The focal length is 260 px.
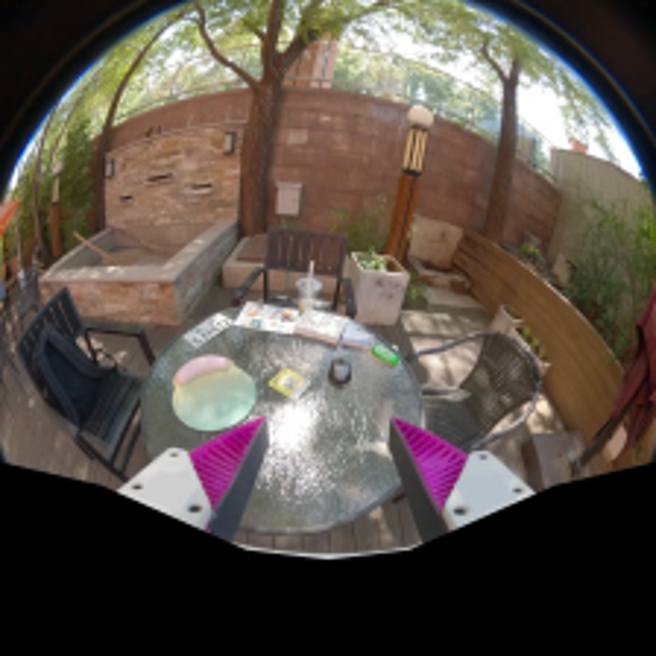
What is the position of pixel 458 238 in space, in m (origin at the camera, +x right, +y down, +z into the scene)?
(2.025, -1.379, 3.461)

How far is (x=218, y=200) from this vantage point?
2.969m

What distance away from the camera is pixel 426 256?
3631 millimetres

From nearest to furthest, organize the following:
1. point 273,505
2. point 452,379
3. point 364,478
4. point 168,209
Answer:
point 273,505 < point 364,478 < point 452,379 < point 168,209

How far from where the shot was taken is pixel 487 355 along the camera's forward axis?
1059 mm

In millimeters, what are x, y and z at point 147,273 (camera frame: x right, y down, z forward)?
(-1463, -432, 1663)

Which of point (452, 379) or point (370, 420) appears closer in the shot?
point (370, 420)

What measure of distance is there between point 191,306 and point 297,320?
1660 millimetres

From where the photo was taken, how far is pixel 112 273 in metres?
1.609

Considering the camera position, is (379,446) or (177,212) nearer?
(379,446)

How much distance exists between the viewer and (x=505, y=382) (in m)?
0.942

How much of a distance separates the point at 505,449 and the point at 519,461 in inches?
6.79

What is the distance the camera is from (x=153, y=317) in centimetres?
182.5

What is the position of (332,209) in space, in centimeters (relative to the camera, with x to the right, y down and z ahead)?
(5.8, -168.7, 340.9)

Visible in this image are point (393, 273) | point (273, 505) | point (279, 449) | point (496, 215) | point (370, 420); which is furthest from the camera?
point (496, 215)

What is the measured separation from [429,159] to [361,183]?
3.631ft

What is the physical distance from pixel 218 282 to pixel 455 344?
240.9cm

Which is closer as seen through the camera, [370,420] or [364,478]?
[364,478]

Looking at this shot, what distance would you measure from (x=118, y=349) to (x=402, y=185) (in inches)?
114.72

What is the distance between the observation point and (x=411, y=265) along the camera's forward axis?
3432mm

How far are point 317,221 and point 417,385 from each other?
3.282 meters

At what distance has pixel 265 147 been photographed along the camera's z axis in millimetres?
2630

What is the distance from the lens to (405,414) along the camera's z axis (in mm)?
634
